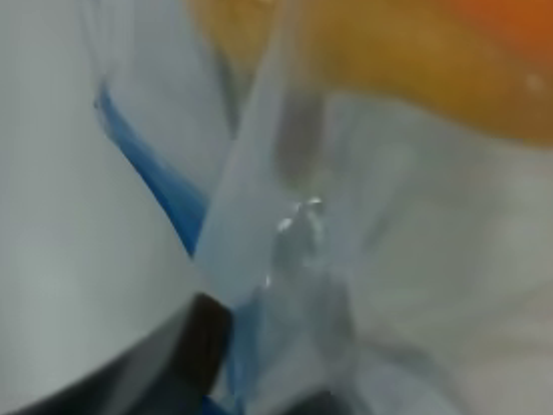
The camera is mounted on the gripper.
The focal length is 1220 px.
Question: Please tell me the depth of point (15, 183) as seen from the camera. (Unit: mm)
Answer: 508 millimeters.

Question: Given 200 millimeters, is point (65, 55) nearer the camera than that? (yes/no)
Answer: No.

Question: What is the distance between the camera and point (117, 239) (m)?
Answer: 0.440 meters.

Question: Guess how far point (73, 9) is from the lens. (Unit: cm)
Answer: 42.8 centimeters.

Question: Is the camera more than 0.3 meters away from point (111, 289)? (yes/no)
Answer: Yes.

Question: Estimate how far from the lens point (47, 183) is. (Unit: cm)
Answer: 48.1 centimeters.

